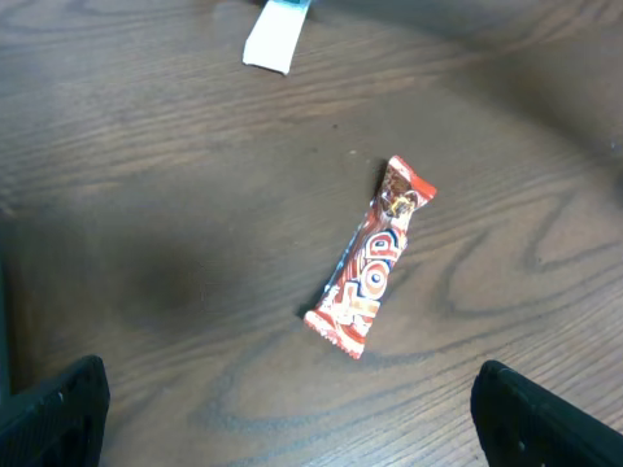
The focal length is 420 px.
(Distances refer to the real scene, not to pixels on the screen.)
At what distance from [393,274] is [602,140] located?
0.31 meters

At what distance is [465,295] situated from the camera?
0.38 meters

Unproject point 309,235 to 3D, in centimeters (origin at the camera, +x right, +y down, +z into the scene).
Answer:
(-0.2, 0.2, 37.6)

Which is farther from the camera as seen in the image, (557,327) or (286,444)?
(557,327)

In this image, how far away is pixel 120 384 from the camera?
30.0cm

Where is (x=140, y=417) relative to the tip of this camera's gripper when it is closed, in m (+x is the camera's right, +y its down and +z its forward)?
(-0.117, 0.097, 0.198)

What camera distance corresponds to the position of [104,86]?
0.42 m

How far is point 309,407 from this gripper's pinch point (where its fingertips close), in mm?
239

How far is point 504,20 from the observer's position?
55.0 cm

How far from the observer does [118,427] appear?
0.29 metres

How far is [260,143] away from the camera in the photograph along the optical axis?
412mm

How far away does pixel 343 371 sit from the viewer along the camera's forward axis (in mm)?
329

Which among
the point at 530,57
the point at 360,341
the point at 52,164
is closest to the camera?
the point at 360,341

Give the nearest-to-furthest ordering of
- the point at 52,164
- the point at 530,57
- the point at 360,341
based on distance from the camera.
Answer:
the point at 360,341 < the point at 52,164 < the point at 530,57

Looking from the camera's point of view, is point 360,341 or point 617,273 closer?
point 360,341

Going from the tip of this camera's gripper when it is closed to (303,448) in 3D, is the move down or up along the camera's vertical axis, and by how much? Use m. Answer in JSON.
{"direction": "down", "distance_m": 0.121}

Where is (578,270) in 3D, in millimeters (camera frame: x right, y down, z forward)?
(250, 35, 405)

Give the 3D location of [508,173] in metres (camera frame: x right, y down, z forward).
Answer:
(0.202, -0.062, 0.442)

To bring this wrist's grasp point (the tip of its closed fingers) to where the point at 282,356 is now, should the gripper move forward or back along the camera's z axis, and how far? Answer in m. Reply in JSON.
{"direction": "forward", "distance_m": 0.232}

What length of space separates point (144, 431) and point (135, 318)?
0.270 feet

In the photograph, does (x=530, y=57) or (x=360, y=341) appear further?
(x=530, y=57)

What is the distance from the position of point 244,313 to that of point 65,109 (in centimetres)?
26.9

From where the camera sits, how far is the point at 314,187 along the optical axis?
399 millimetres

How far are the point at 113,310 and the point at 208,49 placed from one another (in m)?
0.30

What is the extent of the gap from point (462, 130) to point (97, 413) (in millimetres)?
449

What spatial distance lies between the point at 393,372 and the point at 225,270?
0.522 ft

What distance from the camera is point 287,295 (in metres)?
0.35
